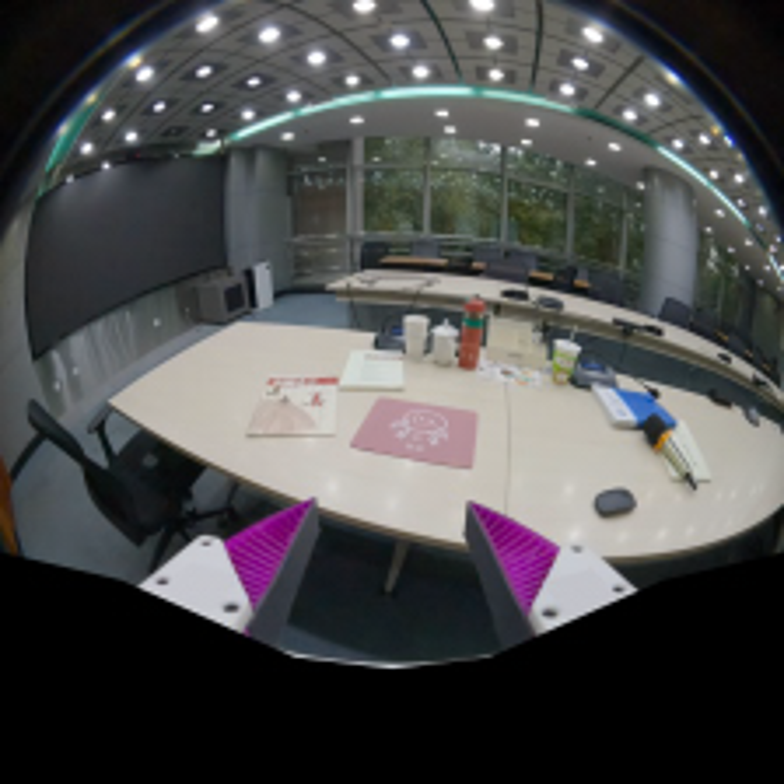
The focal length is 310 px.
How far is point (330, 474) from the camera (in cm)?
57.0
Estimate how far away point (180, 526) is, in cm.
100.3
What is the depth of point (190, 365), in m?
1.01
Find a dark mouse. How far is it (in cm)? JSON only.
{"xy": [614, 502], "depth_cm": 44.9}
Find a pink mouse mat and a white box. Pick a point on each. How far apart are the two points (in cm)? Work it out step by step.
Pink mouse mat: at (414, 432), depth ~ 68.9 cm
White box: at (376, 365), depth ~ 96.4 cm
Difference across the image ~ 20.0 cm
Depth difference = 96.4 - 68.9 = 27.5 cm
Straight-line distance = sqrt(difference across the image**2 + depth difference**2) = sqrt(20.0**2 + 27.5**2) = 34.0 cm
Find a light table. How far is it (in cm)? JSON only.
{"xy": [351, 474], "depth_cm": 57.4}
